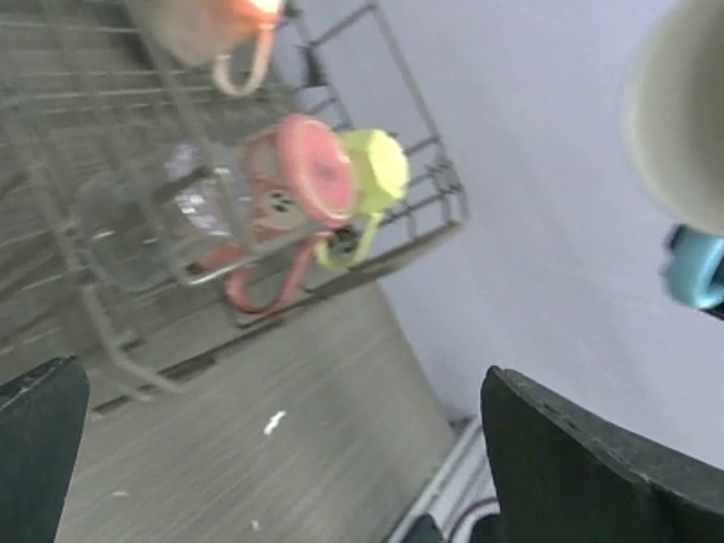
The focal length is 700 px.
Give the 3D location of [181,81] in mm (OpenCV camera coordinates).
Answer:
(-170, -179, 651)

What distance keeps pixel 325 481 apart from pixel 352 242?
227mm

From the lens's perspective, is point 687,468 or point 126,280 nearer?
point 687,468

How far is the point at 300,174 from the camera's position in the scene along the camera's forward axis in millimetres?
470

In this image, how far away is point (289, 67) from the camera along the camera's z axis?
0.776 metres

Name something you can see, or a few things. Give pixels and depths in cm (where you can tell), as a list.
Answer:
- yellow-green mug (375, 167): 58.8 cm
- pink figured mug (301, 176): 47.1 cm
- clear glass (167, 212)

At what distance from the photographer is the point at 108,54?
590 millimetres

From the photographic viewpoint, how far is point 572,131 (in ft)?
2.506

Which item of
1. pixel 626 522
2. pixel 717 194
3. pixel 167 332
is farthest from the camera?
pixel 167 332

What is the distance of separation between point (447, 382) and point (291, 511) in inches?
15.13

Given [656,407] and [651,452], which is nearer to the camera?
[651,452]

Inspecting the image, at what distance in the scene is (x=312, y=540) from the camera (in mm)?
568

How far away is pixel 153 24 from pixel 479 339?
1.697 ft

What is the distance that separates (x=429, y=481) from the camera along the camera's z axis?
0.748 meters

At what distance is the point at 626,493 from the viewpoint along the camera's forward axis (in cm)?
8.9

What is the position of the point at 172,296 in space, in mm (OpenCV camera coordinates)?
(-150, 20, 542)

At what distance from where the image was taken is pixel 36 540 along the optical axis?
0.115m

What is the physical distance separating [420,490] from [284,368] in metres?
0.216
